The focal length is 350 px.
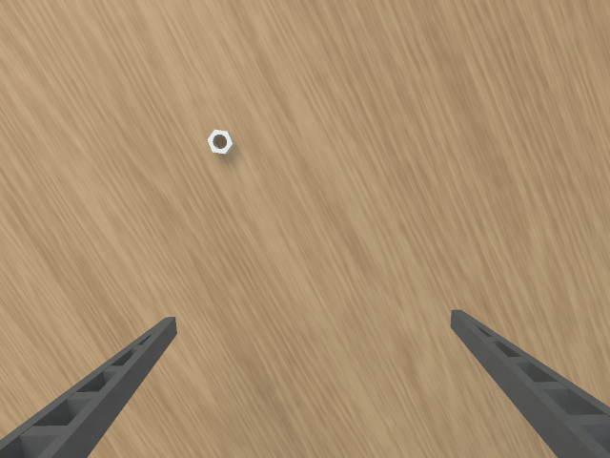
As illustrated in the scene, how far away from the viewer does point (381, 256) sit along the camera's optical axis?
16.7 centimetres

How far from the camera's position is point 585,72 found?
0.489 feet

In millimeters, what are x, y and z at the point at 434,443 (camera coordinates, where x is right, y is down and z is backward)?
(67, 112, -185)

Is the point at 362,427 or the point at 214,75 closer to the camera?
the point at 214,75

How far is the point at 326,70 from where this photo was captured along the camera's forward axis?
0.152 m

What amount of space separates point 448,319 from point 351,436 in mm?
81

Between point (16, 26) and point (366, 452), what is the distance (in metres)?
0.261

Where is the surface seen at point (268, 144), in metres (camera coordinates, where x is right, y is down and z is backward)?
(-0.016, -0.038, -0.159)

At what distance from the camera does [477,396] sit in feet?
0.587

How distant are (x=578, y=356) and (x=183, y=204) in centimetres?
20.4

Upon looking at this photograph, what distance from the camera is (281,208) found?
164 mm

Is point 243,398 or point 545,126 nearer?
point 545,126

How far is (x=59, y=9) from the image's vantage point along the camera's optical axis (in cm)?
15.1

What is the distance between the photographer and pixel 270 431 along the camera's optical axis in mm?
187

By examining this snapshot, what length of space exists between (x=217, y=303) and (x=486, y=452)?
16.0 centimetres

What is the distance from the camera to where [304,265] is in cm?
16.9
